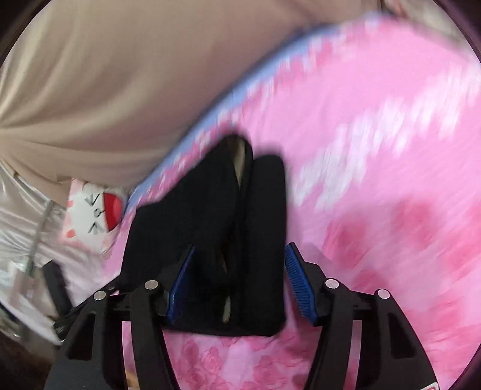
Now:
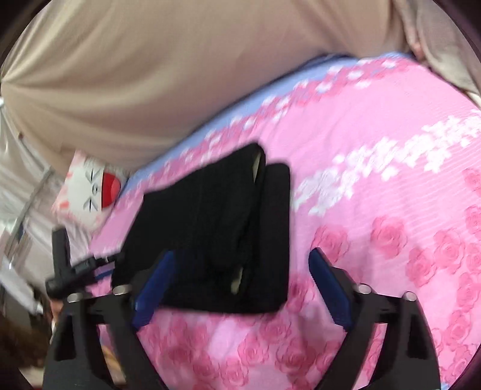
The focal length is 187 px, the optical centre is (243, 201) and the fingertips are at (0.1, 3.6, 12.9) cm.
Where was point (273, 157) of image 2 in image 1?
[265, 148]
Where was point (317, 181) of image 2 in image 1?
[319, 164]
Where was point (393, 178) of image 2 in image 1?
[409, 145]
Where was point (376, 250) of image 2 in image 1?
[404, 241]
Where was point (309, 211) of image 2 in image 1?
[316, 202]
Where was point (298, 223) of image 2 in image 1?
[304, 218]
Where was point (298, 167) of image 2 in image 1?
[295, 152]
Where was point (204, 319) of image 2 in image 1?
[215, 341]
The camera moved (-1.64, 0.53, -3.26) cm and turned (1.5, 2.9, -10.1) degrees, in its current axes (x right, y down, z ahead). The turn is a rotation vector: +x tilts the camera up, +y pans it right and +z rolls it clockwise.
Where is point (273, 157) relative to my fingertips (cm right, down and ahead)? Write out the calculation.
In image 1: (265, 148)
Lens distortion: small
Without the rotation = (265, 148) rotated by (-1.5, -2.9, 10.1) degrees = (264, 157)
Parallax in x = 264 - 273 = -9 px, too small to triangulate
Depth ≈ 28.0 cm
Right of the camera ≈ 4.6 cm
Down from the camera ≈ -6.8 cm
From the fingertips = (right, down, depth) - fingertips = (4.6, -6.8, 28.0) - (0.1, 3.6, 12.9) = (4.5, -10.4, 15.1) cm
Between the fingers? no
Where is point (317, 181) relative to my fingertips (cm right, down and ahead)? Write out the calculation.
In image 1: (319, 164)
Lens distortion: small
Without the rotation = (319, 164) rotated by (-1.5, -2.9, 10.1) degrees = (313, 182)
Parallax in x = 313 - 317 = -4 px, too small to triangulate
Depth ≈ 20.5 cm
Right of the camera ≈ 8.6 cm
Down from the camera ≈ -2.3 cm
From the fingertips = (right, down, depth) - fingertips = (8.6, -2.3, 20.5) - (0.1, 3.6, 12.9) = (8.5, -5.9, 7.6) cm
Between the fingers? no
